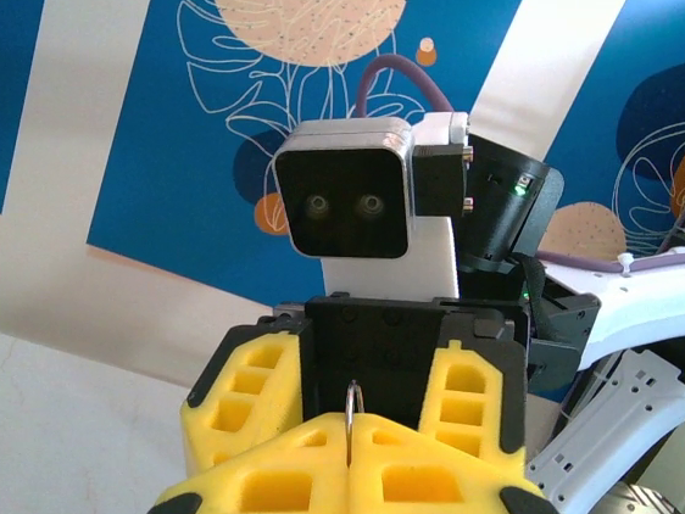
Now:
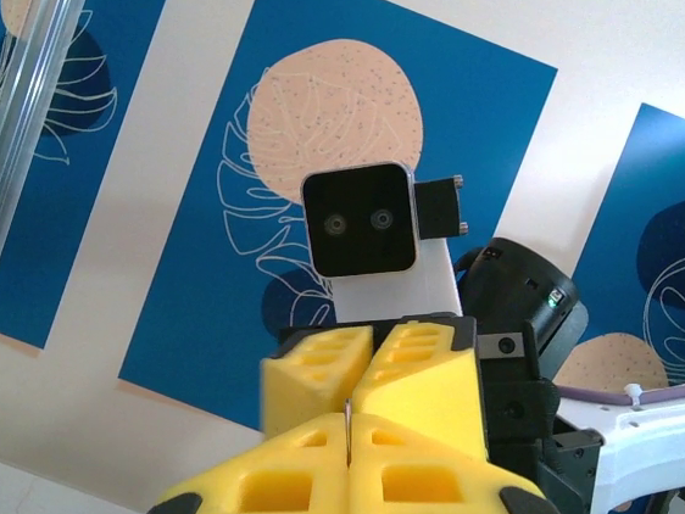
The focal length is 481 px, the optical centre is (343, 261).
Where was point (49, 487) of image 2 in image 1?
[30, 349]
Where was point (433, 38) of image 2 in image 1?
out of view
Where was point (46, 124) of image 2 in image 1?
out of view
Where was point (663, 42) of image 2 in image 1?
out of view
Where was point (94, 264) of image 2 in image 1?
[45, 122]
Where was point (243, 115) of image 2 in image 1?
out of view
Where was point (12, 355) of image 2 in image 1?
out of view
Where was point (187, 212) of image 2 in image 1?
[145, 63]
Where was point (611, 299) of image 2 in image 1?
[586, 168]
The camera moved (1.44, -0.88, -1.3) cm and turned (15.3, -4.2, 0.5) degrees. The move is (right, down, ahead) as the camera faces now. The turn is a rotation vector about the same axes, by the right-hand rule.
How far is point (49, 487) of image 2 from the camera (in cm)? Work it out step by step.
In image 1: (30, 349)
Lens distortion: small
Corrected for the turn = (30, 349) rotated by (-15.3, 4.2, -0.5) degrees = (55, 487)
Shift in x = 55 - 49 = 6 px, too small to triangulate
Depth ≈ 59.5 cm
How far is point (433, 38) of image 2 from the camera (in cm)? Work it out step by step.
In image 1: out of view, so can't triangulate
Depth ≈ 64.2 cm
